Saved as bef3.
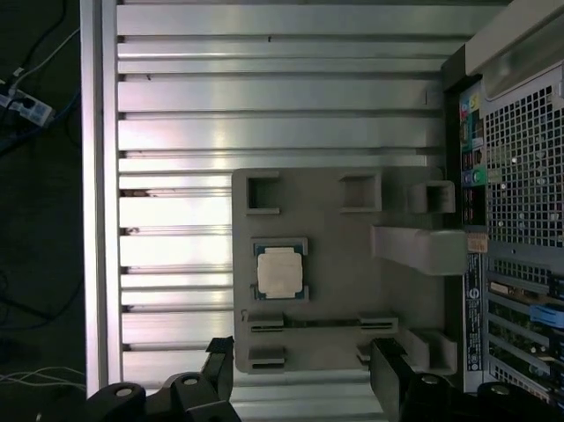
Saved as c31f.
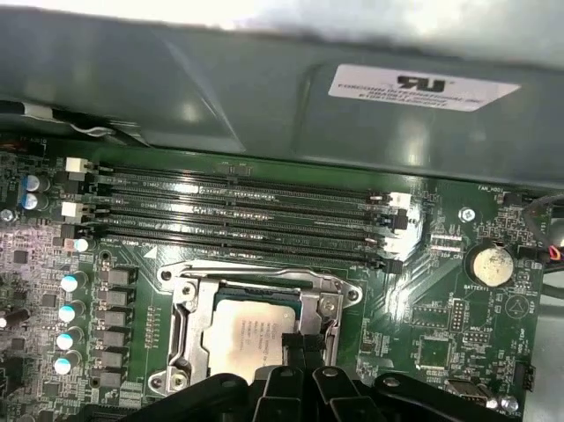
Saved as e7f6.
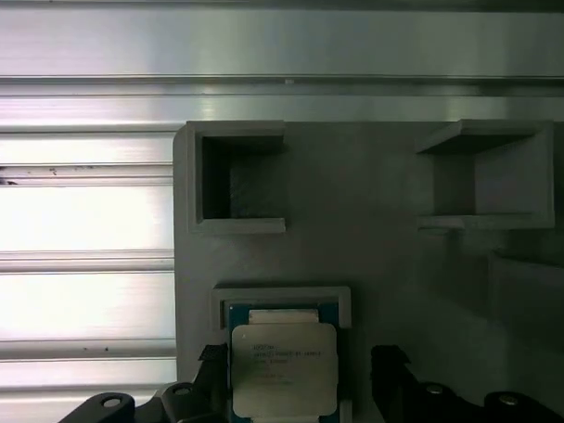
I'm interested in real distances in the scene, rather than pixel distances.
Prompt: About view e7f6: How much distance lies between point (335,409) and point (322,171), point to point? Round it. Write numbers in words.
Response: Four inches

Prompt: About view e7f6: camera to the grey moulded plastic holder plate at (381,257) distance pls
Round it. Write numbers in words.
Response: Six inches

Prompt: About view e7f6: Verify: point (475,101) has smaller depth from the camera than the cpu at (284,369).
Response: No

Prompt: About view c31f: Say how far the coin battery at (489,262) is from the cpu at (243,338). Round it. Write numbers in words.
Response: Five inches

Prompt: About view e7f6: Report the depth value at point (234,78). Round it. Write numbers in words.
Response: Seven inches

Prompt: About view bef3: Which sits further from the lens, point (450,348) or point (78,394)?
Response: Point (78,394)

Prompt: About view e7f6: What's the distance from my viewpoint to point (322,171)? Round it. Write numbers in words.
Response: Six inches

